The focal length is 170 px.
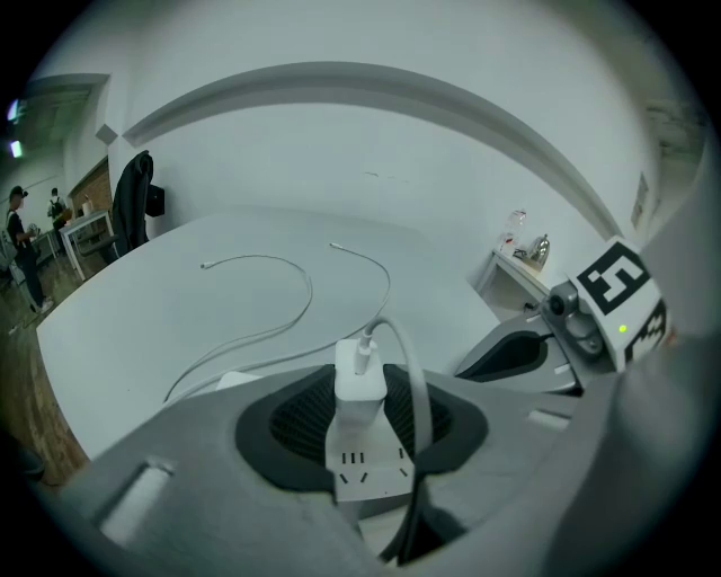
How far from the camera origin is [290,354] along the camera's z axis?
0.176 meters

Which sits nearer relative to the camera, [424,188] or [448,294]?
[448,294]

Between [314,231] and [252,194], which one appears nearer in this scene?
[314,231]

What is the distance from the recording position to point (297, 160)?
79.9 centimetres

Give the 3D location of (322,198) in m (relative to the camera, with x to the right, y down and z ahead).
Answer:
(-0.213, -0.505, 0.909)

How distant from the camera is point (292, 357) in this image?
0.175 metres

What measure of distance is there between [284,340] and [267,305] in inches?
2.88

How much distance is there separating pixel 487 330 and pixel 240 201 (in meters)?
1.400

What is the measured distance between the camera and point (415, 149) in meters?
0.723

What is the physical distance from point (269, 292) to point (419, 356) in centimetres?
24.8

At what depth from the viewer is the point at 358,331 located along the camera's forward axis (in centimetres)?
22.6

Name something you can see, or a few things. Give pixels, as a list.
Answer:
- white charger (358, 409)

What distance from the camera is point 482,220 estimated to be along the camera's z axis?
2.857 ft

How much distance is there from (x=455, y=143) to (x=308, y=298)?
105.8cm

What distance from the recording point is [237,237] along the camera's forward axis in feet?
1.426

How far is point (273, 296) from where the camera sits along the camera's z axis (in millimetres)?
254

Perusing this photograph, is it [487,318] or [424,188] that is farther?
[424,188]

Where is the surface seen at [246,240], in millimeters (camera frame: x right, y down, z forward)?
(-320, -128, 419)
